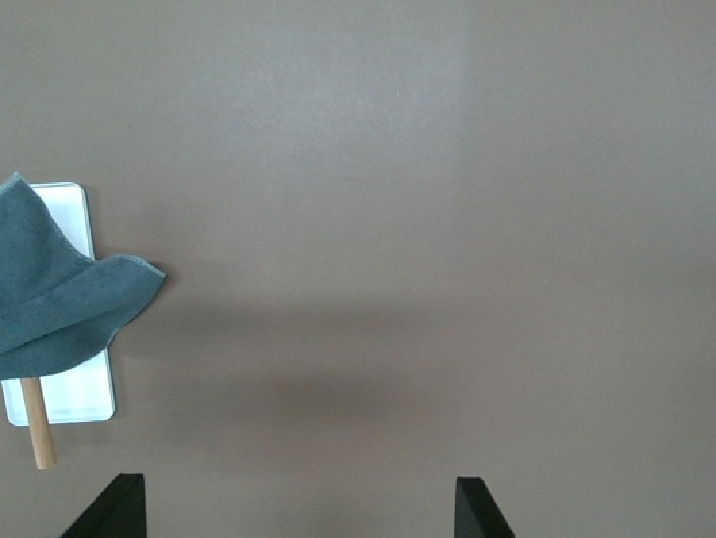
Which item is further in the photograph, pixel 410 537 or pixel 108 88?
pixel 410 537

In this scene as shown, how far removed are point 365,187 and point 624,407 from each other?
14.74 inches

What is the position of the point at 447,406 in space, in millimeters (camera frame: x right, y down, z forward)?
(96, 147, 560)

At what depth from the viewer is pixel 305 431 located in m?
0.55

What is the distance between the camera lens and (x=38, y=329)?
419 mm

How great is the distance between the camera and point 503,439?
1.884 ft

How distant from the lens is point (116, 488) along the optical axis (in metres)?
0.13

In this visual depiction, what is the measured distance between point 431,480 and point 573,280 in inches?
10.43

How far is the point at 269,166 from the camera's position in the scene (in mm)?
494

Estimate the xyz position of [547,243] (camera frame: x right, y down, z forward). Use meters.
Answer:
(0.190, -0.025, 0.533)

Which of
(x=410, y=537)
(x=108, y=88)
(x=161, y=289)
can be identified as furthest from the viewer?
(x=410, y=537)

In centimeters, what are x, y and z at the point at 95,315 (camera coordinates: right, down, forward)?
(-24.1, 4.3, 46.7)

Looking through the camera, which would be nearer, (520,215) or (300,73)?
(300,73)

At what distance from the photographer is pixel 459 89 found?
0.49 metres

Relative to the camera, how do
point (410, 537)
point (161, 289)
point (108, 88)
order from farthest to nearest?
1. point (410, 537)
2. point (161, 289)
3. point (108, 88)

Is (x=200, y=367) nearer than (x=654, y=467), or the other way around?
(x=200, y=367)

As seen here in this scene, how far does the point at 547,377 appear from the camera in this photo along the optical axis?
0.56m

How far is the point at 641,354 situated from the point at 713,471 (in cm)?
17.9

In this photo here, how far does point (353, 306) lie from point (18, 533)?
0.45 meters

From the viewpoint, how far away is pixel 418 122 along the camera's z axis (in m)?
0.50

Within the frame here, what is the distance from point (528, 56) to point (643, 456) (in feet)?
1.48

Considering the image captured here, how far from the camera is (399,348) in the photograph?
542mm

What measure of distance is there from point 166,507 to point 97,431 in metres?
0.11
